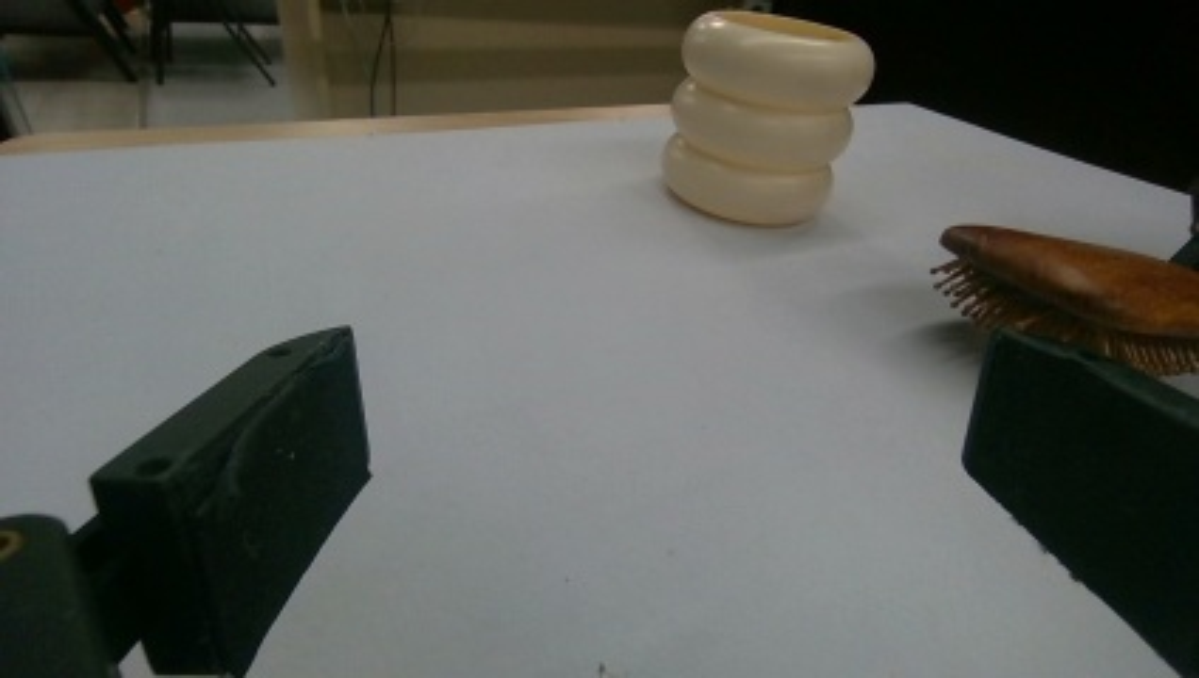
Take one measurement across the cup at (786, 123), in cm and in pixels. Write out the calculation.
True size ≈ 9.7 cm
Endpoints: (674, 104), (850, 135)
Apparent size = sqrt((850 - 674)^2 + (135 - 104)^2) = 179 px
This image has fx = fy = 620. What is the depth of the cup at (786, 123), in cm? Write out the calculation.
Distance from the camera = focal length * true size / apparent size = 620 * 9.7 / 179 = 33.6 cm
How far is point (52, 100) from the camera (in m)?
2.34
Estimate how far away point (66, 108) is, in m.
2.29
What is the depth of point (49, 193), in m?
0.29
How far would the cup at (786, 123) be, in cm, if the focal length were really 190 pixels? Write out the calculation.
Distance from the camera = focal length * true size / apparent size = 190 * 9.7 / 179 = 10.3 cm
